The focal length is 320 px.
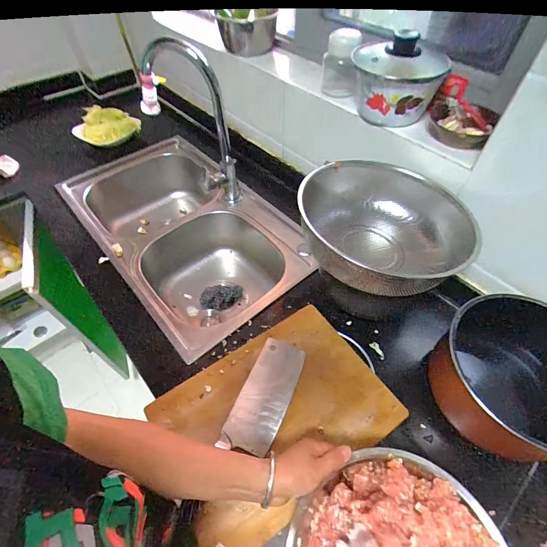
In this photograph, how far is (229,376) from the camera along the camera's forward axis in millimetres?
557

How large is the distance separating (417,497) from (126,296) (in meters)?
0.613

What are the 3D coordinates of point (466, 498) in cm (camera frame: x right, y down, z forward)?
(23.5, 27.4, 38.7)

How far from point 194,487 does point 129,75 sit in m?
1.315

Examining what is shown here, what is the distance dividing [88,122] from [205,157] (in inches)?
16.68

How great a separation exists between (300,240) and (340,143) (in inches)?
12.06

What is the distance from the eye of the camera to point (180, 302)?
847mm

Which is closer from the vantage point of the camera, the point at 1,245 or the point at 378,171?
the point at 378,171

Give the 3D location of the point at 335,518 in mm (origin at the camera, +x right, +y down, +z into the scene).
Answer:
(79, 312, 405)

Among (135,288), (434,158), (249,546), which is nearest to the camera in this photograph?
(249,546)

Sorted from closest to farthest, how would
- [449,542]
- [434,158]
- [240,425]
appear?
[449,542] < [240,425] < [434,158]

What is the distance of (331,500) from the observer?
1.375 feet

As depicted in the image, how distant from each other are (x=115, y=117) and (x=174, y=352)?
822mm

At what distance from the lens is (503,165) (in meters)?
0.509

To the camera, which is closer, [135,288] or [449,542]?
[449,542]

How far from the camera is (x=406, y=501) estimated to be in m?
0.396

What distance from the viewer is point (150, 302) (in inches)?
26.40

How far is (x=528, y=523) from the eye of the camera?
18.03 inches

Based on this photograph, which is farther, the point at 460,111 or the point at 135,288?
the point at 135,288

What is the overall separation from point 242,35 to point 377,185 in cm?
49.4

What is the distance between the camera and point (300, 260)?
2.498 ft

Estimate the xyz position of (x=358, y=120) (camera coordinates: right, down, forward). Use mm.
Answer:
(183, -330, 686)

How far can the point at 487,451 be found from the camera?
0.501m
